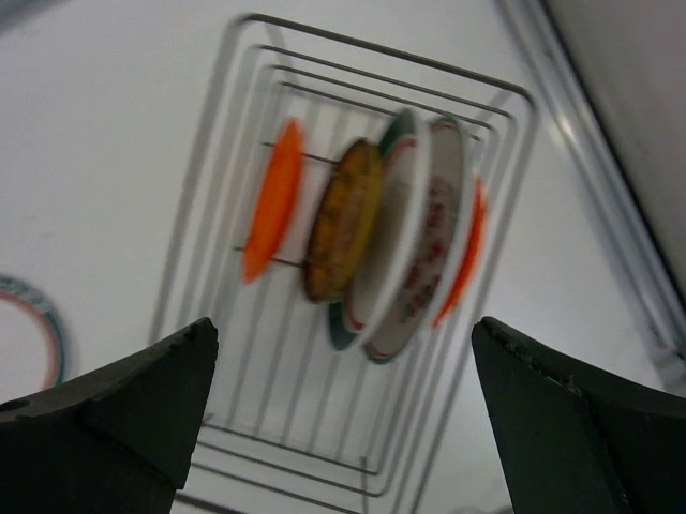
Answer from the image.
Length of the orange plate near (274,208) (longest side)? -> 144 millimeters
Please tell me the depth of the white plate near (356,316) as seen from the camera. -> 314 millimeters
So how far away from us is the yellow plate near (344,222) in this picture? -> 366 millimeters
